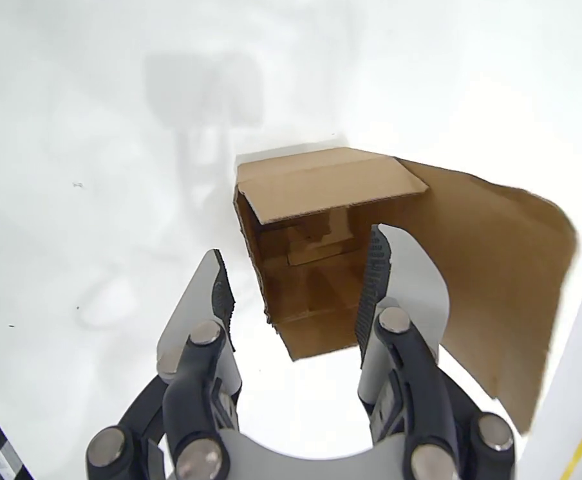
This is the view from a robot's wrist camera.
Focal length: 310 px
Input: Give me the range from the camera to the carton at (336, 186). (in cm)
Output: 12.5 centimetres
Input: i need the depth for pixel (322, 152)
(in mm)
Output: 204 millimetres
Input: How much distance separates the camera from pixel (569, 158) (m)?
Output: 0.242 metres
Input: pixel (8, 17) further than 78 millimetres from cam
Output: yes
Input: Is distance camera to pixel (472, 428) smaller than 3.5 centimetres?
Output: no
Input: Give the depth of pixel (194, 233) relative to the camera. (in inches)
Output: 9.3 inches
